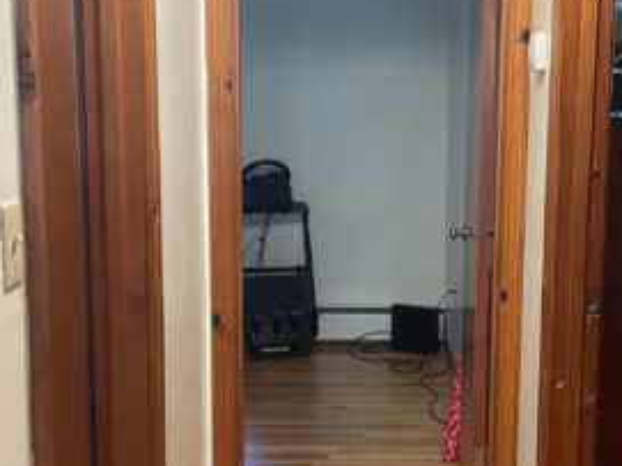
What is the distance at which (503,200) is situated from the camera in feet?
8.09

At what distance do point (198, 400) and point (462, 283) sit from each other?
1.06 metres

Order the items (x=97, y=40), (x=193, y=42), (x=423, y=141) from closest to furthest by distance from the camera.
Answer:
1. (x=97, y=40)
2. (x=193, y=42)
3. (x=423, y=141)

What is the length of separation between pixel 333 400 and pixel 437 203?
1.41 m

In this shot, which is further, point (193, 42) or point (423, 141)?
point (423, 141)

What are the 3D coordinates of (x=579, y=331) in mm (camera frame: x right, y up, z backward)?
(601, -221, -2112)

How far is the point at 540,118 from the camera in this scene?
7.44ft

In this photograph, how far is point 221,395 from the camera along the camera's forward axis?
258 centimetres

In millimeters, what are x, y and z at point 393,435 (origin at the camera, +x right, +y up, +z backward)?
(323, -784, -3712)

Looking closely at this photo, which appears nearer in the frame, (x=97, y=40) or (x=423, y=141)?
(x=97, y=40)

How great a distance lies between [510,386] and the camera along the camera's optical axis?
252 cm

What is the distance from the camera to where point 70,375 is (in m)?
1.90

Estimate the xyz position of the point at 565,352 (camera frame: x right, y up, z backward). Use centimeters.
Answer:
(57, -27, -212)

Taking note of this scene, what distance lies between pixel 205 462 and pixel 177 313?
22.7 inches

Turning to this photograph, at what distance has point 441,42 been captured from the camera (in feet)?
16.3

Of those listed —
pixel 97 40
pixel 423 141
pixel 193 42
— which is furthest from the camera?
pixel 423 141

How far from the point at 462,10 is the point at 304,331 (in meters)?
1.87

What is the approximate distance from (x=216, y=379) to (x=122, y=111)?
3.20ft

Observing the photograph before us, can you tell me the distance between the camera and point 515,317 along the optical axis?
8.08 feet

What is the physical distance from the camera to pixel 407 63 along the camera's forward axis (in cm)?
498

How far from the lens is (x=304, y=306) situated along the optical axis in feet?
16.0

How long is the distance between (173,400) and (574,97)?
43.5 inches
